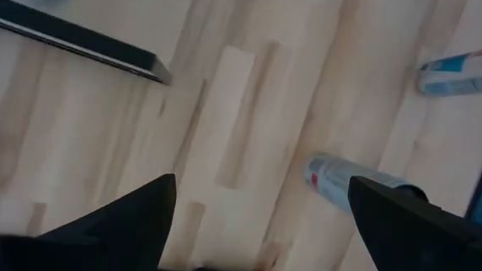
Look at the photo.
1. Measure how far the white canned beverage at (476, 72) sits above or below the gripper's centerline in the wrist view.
2.4 cm up
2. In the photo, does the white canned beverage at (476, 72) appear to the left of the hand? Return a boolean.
false
